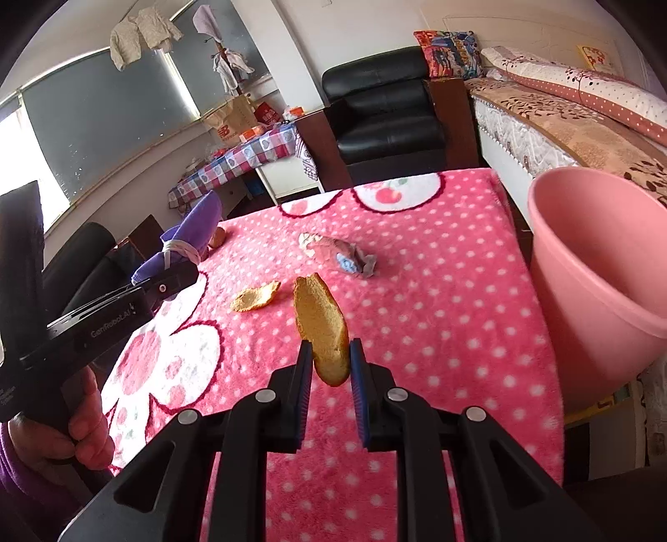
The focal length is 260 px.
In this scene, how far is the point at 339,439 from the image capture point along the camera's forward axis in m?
0.135

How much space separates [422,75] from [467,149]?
0.630 m

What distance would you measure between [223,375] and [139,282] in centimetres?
11.3

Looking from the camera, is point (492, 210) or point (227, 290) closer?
point (492, 210)

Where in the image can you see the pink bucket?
(600, 267)

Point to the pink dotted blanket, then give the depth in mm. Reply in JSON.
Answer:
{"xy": [437, 300], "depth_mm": 180}

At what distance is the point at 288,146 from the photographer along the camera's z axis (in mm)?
1313

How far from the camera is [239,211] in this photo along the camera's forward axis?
2032 millimetres

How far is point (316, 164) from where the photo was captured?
1.340m

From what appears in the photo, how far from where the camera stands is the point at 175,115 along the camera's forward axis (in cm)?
167.8

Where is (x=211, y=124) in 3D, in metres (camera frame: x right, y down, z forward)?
(-0.910, -1.201, 1.520)

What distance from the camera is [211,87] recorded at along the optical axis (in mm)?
1661

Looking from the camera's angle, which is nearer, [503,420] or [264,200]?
[503,420]

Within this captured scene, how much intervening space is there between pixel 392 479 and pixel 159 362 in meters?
0.285

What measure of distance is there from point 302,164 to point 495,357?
150.6cm

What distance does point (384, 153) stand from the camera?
117.2 cm

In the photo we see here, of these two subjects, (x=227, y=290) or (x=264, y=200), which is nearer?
(x=227, y=290)

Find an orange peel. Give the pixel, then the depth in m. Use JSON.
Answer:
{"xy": [323, 329], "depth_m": 0.134}

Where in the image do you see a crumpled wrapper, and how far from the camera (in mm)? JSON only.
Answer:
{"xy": [337, 252], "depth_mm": 226}

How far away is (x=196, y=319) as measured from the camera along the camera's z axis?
0.928ft

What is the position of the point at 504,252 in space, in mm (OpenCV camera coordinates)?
(140, -25, 173)
